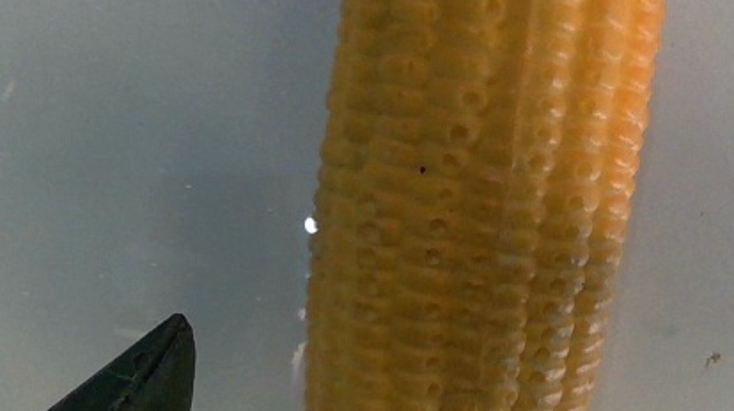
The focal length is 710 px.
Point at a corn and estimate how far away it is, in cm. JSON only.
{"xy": [488, 162], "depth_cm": 9.1}
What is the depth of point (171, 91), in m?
0.14
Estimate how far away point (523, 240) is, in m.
0.09
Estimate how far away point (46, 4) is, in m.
0.14
